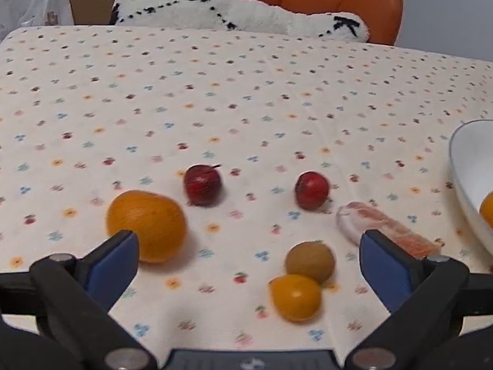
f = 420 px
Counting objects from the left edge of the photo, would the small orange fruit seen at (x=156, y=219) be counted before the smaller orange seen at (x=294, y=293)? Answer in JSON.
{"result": "yes"}

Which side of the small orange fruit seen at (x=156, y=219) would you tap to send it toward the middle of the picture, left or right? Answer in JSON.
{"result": "left"}

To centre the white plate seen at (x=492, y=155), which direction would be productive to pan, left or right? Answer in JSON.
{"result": "right"}

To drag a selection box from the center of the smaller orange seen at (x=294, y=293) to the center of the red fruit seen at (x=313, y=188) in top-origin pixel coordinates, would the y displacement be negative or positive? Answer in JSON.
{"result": "negative"}

